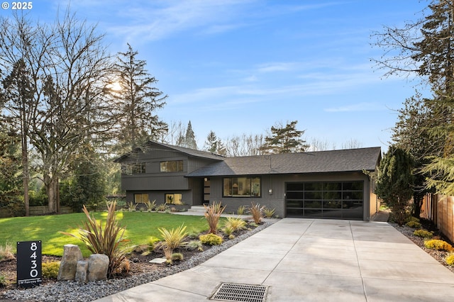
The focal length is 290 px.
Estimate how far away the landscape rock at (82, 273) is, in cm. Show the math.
Endpoints: (83, 260), (81, 283)
Physical size ~ 40.6 cm
Apparent size = sqrt((83 - 81)**2 + (283 - 260)**2) = 23 px
Distance from the camera = focal length * physical size / apparent size = 290 * 40.6 / 23 = 511.9 cm
